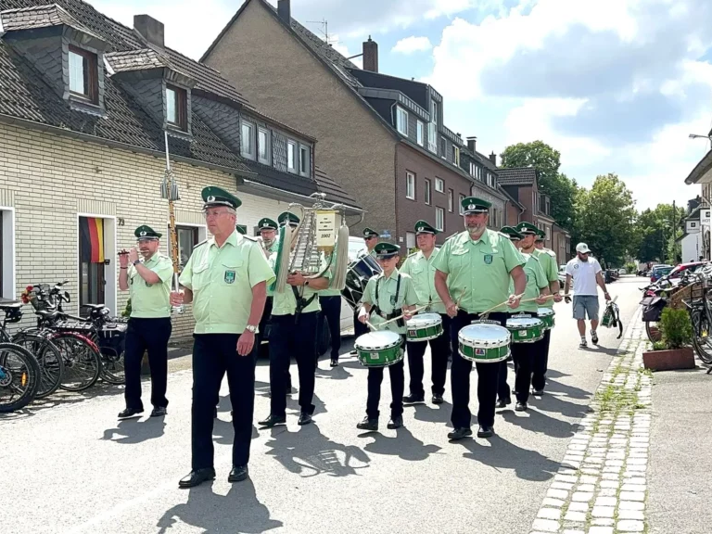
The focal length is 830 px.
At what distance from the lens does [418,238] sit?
9.36 meters

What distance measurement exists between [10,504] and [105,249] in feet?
33.6

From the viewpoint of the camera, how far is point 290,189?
23.2 meters

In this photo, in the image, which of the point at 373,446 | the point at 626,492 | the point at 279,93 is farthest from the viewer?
the point at 279,93

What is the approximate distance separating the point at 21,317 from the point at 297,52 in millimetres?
23920

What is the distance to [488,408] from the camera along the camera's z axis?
725 centimetres

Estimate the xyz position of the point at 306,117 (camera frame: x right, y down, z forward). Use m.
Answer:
(-2.04, -6.15, 34.10)

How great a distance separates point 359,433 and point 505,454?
4.81 ft

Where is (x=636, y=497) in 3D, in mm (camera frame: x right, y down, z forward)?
(1818, 1493, 5407)

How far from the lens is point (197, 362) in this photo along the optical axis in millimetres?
5952

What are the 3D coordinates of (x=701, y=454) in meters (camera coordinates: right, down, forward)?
(2.64, 1.43, 6.38)

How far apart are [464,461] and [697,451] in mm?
1810

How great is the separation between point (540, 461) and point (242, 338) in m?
2.53

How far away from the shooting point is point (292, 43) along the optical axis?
110ft

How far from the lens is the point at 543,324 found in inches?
367

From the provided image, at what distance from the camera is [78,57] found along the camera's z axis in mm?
14867

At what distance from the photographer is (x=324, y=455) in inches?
264

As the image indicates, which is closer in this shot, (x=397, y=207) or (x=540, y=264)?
(x=540, y=264)

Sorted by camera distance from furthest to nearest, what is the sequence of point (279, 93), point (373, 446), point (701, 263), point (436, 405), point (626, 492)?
point (279, 93) > point (701, 263) > point (436, 405) > point (373, 446) > point (626, 492)

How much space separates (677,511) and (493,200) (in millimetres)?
55259

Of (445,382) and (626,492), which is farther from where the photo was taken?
(445,382)

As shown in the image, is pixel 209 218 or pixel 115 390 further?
pixel 115 390

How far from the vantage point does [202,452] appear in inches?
230
